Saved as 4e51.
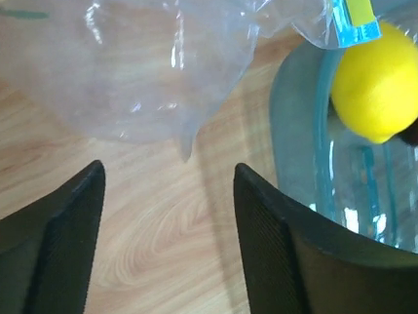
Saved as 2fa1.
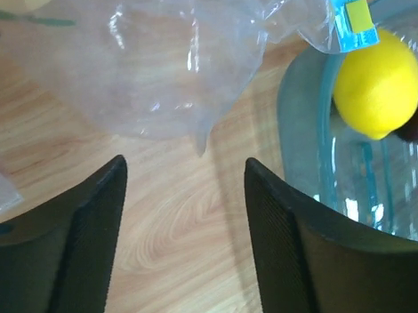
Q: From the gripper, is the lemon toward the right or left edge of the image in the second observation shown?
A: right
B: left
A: A
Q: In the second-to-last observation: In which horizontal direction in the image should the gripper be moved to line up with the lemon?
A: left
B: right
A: B
